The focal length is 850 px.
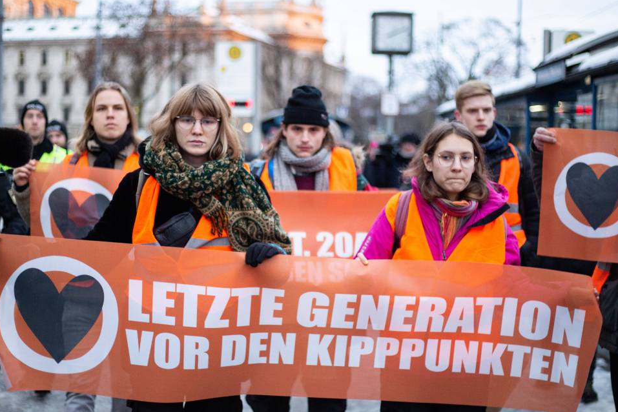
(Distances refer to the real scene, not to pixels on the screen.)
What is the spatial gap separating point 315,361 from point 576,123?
8272 millimetres

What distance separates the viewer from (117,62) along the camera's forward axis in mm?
52568

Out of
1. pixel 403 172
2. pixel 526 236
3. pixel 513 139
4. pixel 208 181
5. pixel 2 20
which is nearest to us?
pixel 208 181

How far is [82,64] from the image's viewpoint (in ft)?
173

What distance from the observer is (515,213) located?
4974 millimetres

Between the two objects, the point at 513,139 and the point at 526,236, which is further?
the point at 513,139

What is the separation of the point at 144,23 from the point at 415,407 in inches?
1897

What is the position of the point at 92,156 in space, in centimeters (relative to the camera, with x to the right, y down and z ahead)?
(-142, -32, 547)

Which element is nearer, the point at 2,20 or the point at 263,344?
the point at 263,344

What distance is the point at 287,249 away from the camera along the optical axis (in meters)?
3.78

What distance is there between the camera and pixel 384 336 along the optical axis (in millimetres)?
3804

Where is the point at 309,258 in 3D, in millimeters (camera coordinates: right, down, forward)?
(3, 235, 3783)

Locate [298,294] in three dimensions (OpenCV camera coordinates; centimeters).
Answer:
(-5, 39, 376)

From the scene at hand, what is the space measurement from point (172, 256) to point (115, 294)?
1.04ft

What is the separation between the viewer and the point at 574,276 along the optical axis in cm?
374

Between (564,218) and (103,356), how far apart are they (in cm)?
229

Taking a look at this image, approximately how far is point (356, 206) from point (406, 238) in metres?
2.04

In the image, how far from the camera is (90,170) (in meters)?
5.36

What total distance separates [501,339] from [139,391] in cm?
159

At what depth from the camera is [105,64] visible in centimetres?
5124

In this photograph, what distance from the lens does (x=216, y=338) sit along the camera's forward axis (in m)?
3.64

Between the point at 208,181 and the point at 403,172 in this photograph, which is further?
the point at 403,172

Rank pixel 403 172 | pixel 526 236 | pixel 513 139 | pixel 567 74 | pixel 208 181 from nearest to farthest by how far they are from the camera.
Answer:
pixel 208 181
pixel 403 172
pixel 526 236
pixel 567 74
pixel 513 139
